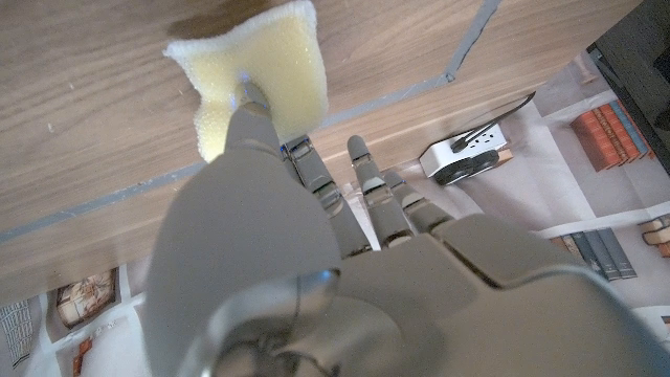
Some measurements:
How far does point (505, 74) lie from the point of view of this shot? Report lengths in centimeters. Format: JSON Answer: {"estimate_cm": 29.2}
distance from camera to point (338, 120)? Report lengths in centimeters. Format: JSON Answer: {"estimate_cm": 25.8}
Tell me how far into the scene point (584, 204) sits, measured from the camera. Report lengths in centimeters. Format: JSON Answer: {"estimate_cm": 43.9}
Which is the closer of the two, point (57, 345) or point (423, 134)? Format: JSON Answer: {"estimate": "point (423, 134)"}
